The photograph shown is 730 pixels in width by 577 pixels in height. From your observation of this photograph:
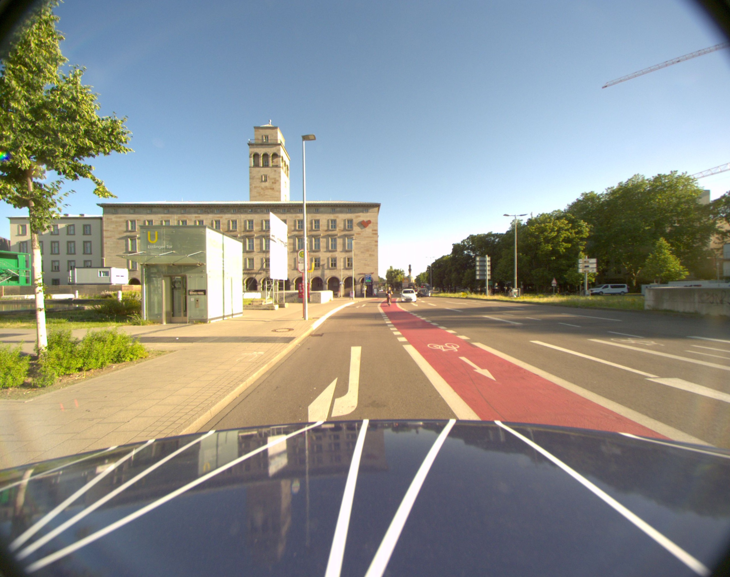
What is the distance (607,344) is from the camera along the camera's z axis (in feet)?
22.6

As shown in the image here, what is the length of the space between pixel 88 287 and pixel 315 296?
141ft

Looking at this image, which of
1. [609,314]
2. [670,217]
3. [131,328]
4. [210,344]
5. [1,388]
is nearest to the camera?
[1,388]

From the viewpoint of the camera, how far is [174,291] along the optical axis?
1187 cm

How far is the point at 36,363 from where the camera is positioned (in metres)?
5.24

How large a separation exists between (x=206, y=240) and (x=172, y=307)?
3588 mm

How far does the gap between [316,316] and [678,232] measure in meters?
72.9

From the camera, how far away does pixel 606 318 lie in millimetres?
11503

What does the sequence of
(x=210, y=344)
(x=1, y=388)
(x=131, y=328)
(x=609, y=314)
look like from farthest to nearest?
(x=609, y=314), (x=131, y=328), (x=210, y=344), (x=1, y=388)

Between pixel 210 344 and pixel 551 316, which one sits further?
pixel 551 316

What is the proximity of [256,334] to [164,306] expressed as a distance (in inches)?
210

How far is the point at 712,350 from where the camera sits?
600cm

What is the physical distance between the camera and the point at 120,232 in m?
54.7

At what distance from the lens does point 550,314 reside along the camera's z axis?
13664mm

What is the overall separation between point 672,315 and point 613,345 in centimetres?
764

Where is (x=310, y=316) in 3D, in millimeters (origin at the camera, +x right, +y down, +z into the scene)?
(-3225, 1437, 14801)

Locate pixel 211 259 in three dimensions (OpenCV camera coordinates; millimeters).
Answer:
(-6876, -1424, 11409)

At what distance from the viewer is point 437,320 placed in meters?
12.8

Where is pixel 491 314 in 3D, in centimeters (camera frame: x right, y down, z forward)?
(702, 132, 1436)

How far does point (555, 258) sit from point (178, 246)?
230ft

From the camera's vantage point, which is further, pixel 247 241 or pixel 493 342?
pixel 247 241

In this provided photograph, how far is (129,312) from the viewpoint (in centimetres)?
1381

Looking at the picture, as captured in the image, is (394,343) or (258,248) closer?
(394,343)
